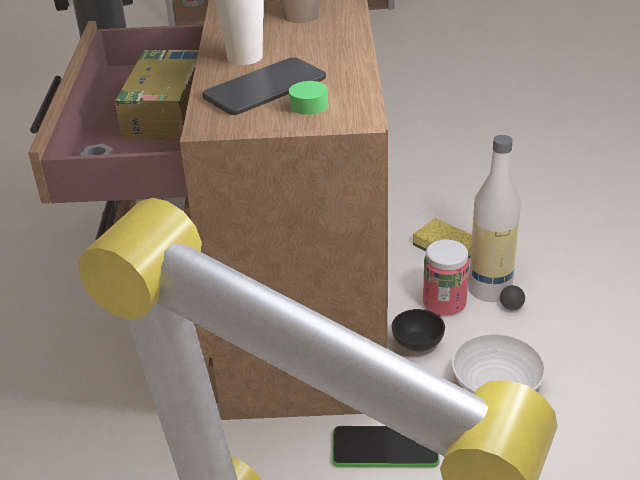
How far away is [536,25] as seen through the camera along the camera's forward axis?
253.0 cm

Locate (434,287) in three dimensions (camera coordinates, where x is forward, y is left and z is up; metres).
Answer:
(1.541, -0.191, -0.079)

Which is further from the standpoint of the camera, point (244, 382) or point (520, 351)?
point (520, 351)

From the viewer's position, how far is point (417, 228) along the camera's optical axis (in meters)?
1.785

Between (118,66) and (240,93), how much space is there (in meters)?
0.397

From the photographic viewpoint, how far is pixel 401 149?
6.649 ft

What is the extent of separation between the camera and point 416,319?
60.71 inches

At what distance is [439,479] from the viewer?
1.296m

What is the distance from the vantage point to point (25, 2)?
2824mm

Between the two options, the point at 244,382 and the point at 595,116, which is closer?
the point at 244,382

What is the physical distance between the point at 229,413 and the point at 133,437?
0.481 ft

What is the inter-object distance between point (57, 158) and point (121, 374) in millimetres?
462

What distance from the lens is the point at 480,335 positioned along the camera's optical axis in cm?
146.9

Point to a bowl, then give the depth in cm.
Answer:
(418, 329), 154.1 cm

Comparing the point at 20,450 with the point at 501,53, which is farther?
the point at 501,53

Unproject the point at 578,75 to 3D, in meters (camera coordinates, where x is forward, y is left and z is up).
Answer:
(2.278, -0.636, 0.405)

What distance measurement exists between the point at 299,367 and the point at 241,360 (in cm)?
48.4

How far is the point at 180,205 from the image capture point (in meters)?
1.512

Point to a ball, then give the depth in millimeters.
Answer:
(512, 297), 1552 millimeters
